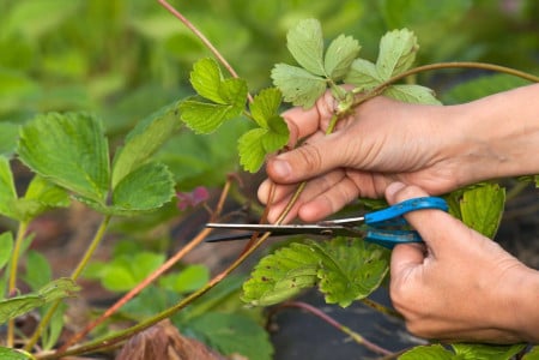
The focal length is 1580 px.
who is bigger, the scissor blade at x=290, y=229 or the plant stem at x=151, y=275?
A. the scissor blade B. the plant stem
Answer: B.
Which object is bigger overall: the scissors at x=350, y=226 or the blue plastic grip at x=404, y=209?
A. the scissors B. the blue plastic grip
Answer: A.
